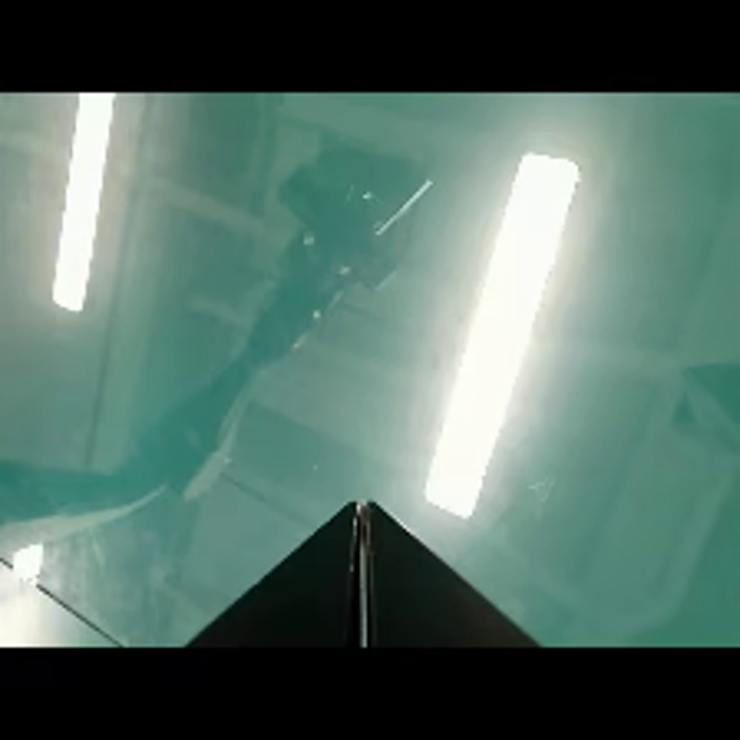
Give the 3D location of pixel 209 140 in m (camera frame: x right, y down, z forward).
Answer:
(-0.059, -0.143, 0.401)

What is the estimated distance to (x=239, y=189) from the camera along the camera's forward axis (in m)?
0.397

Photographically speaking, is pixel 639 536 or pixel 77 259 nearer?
pixel 639 536

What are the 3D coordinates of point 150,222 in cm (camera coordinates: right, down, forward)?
(-9.7, -10.7, 43.2)

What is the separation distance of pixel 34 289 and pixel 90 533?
165mm

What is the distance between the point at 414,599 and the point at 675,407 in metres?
0.231

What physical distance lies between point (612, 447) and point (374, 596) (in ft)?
0.730

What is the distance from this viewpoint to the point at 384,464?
0.380 meters

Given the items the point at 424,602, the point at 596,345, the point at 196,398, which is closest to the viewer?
the point at 424,602

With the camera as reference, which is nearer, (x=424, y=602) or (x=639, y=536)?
(x=424, y=602)

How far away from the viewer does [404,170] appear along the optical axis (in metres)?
0.349

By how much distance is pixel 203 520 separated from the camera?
452 mm

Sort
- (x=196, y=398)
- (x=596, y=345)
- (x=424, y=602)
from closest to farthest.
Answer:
(x=424, y=602), (x=596, y=345), (x=196, y=398)

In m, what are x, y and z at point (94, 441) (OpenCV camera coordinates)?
(-0.147, 0.019, 0.489)

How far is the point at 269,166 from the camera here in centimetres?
38.5

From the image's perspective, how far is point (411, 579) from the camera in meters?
0.124

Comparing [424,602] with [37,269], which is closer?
[424,602]

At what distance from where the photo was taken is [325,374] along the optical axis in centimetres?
38.9

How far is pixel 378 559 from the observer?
13.4cm

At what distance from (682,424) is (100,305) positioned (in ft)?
1.081

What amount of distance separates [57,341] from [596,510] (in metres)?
0.343

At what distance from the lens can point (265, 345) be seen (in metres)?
0.408

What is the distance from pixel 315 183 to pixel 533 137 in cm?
10.8
